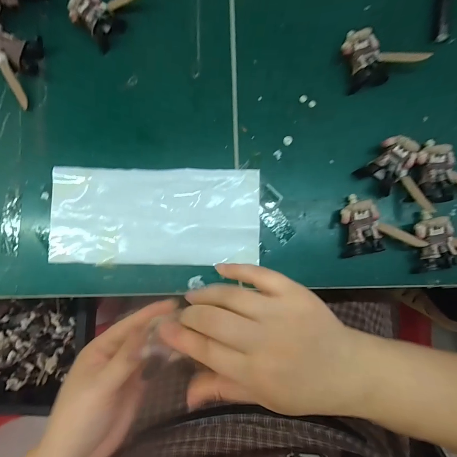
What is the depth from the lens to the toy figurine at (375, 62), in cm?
28.4
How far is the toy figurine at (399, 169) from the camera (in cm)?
27.6
